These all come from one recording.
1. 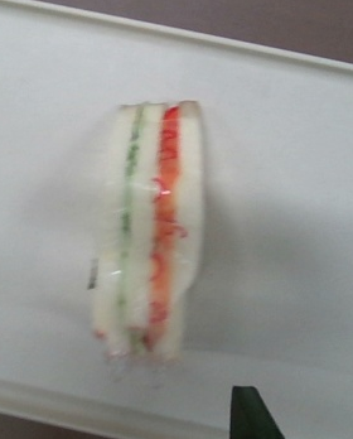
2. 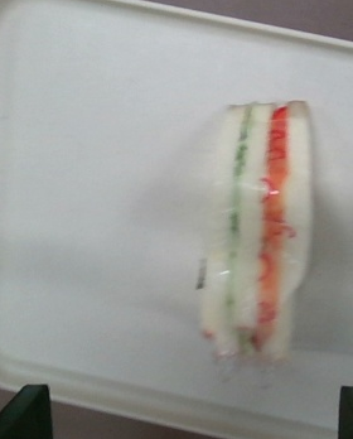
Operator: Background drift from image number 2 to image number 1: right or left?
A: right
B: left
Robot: B
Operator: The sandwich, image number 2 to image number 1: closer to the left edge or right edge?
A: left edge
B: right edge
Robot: A
